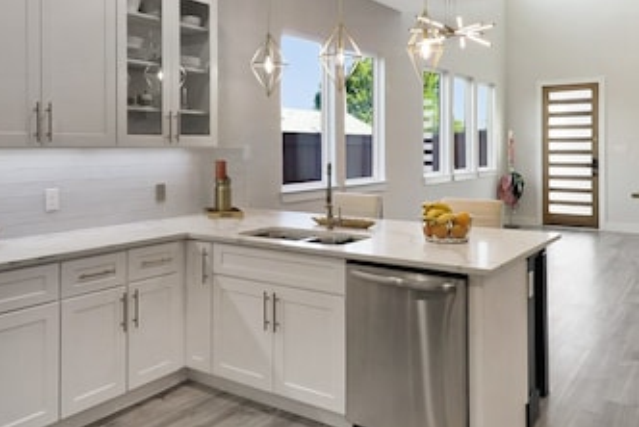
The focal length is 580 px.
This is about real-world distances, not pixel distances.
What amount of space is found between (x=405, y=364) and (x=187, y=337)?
1354 millimetres

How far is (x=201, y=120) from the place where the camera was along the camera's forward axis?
3766 millimetres

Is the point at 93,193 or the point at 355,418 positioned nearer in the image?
the point at 355,418

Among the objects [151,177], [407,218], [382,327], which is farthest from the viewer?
[407,218]

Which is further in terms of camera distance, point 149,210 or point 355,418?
point 149,210

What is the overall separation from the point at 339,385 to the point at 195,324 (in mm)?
950

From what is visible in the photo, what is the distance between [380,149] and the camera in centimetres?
634

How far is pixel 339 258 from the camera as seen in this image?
2.73 meters

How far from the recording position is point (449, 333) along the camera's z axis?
243 cm

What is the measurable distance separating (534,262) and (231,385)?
173cm

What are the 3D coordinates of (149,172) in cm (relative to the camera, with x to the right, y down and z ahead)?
(-111, -28, 376)

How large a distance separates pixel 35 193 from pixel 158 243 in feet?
2.39

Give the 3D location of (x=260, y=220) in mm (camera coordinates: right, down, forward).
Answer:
(-380, 33, 3765)

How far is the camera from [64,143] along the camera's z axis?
2950 mm

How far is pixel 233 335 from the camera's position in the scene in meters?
3.14

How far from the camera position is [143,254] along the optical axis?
306cm

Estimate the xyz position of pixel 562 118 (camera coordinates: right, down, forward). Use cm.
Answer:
(395, -157, 937)

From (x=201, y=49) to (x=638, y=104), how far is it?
7.42m

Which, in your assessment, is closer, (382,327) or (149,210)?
(382,327)

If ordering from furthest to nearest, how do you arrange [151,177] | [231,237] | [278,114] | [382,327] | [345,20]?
[345,20]
[278,114]
[151,177]
[231,237]
[382,327]

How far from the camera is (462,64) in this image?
8.33m

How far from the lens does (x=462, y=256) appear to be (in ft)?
8.22

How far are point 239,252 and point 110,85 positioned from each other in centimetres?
117
